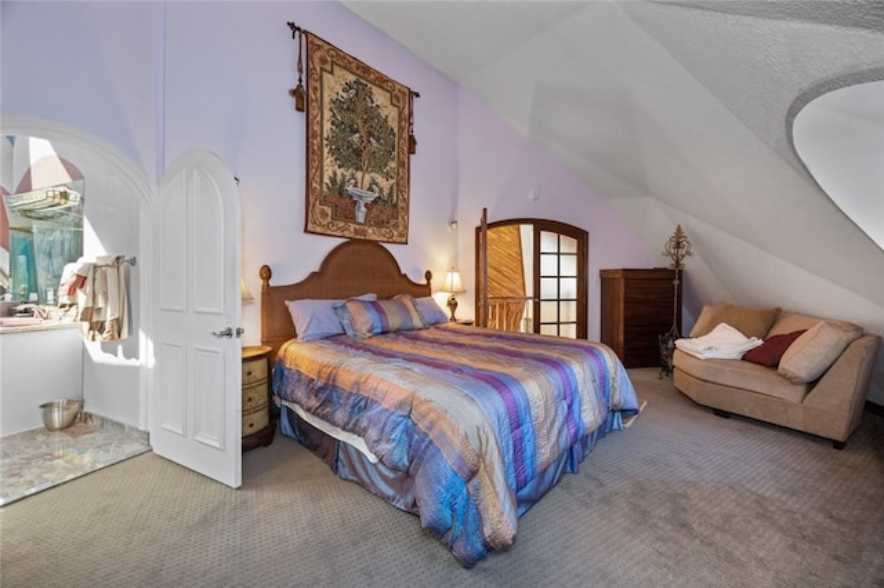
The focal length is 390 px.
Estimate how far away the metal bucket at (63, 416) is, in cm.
303.7
